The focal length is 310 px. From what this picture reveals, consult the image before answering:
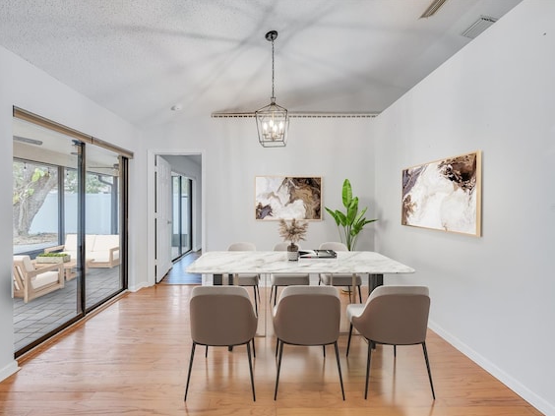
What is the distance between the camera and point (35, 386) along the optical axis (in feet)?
7.24

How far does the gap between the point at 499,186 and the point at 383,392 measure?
1.75m

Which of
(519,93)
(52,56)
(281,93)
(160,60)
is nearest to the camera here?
(519,93)

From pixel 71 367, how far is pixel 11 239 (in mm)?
1137

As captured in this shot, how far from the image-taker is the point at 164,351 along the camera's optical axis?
275 cm

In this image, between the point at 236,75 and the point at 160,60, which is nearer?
the point at 160,60

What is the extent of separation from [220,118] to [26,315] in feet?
11.6

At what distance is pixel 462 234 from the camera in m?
2.74

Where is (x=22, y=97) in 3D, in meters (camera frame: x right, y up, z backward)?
(-2.12, 0.91, -2.49)

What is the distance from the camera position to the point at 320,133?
495 cm

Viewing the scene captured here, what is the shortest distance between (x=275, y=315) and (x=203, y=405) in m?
0.74

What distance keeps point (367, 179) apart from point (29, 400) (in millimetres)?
4642

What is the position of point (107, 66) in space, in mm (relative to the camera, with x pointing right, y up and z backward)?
(-1663, 1386, -2958)

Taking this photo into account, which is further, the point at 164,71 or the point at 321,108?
the point at 321,108

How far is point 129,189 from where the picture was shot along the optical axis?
182 inches

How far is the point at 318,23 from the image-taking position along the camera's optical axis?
2.98 metres

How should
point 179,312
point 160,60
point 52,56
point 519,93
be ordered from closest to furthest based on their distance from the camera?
point 519,93
point 52,56
point 160,60
point 179,312

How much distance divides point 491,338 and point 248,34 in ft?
11.1

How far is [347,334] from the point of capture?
9.56 ft

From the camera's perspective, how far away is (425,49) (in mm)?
3699

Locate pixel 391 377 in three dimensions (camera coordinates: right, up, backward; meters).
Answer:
(0.87, -1.30, -2.37)

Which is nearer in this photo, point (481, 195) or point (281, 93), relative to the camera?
point (481, 195)

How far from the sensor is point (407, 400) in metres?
2.10
